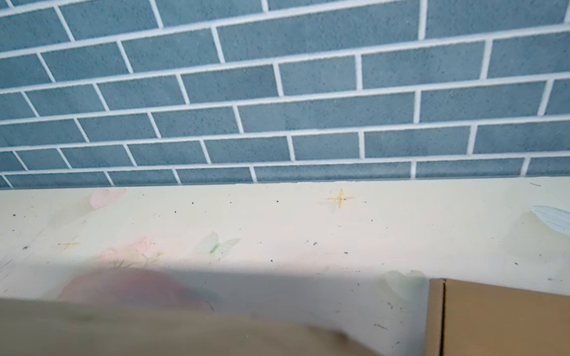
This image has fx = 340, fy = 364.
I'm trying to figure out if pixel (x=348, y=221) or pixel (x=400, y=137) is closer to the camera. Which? Pixel (x=348, y=221).
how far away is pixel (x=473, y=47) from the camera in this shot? Approximately 350 millimeters.
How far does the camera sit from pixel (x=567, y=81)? Approximately 342 millimeters.
